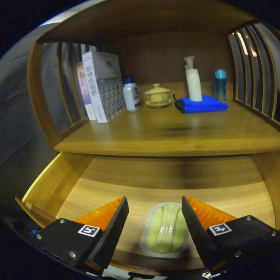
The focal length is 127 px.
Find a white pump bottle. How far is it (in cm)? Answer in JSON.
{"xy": [192, 79], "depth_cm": 33.3}
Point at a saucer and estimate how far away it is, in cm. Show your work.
Position in the image: (158, 105)
Edge pixels: (146, 104), (172, 102)
Size in the image = √((172 - 146)² + (104 - 102)²) = 26 px
Actual size ≈ 8.0 cm
Distance from the camera = focal length × actual size / size in the image = 127 × 8.0 / 26 = 39.1 cm
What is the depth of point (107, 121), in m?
0.33
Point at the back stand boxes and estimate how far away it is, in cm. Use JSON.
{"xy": [101, 85], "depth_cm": 28.3}
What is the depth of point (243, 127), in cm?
21.2
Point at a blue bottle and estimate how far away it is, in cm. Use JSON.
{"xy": [220, 84], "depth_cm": 31.1}
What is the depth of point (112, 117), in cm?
35.2
